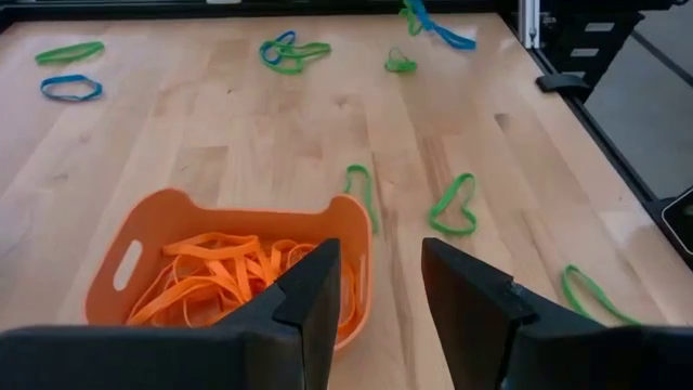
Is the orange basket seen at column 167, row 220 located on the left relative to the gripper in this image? Yep
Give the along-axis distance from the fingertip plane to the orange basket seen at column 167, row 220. 125 mm
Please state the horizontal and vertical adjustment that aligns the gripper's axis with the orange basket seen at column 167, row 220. Left: 137 mm, down: 42 mm
